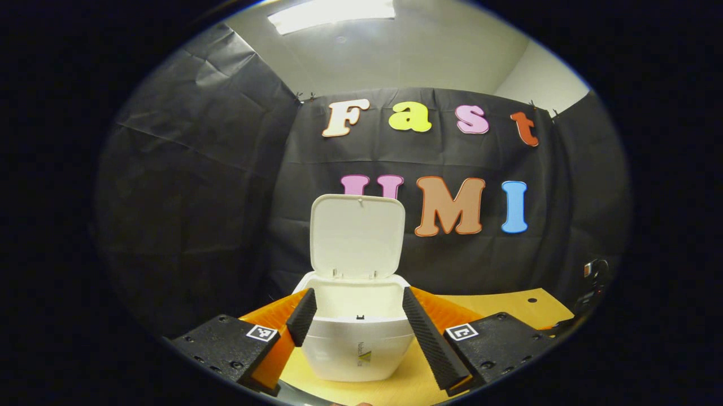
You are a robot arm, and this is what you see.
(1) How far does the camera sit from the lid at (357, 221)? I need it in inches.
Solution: ~13.6in
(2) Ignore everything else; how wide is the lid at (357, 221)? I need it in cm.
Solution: ~18.5cm
